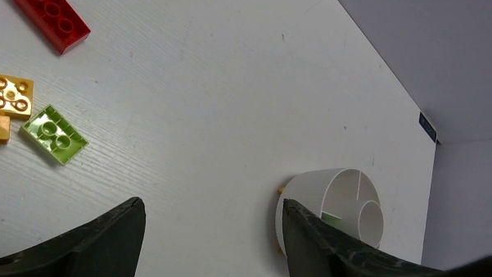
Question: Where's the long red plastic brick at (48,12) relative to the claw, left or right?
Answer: Left.

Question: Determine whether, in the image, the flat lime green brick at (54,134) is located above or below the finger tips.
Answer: Above.

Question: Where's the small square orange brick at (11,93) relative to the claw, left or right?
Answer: Left.

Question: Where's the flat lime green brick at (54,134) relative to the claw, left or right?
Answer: Left.

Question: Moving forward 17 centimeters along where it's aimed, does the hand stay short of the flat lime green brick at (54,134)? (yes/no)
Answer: No.

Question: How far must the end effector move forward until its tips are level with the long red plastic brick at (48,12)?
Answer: 0.216 meters.

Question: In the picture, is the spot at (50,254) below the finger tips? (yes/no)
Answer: Yes.

